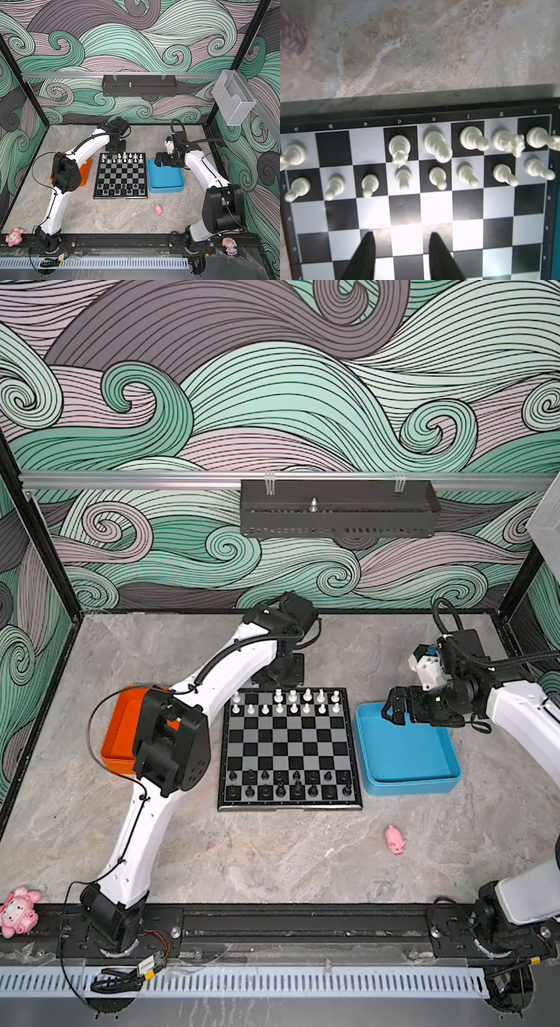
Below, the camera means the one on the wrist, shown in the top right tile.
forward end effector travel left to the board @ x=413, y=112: 4 inches
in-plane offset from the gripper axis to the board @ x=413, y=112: right by 1 inch, up by 1 inch
